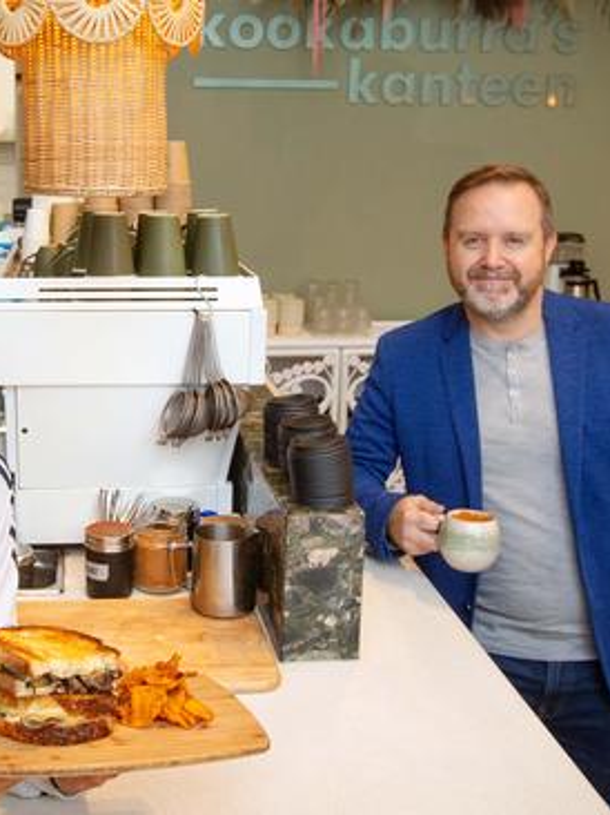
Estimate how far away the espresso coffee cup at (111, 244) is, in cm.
227.1
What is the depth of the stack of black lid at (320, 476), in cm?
181.9
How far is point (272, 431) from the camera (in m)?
2.170
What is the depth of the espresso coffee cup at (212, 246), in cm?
229.7
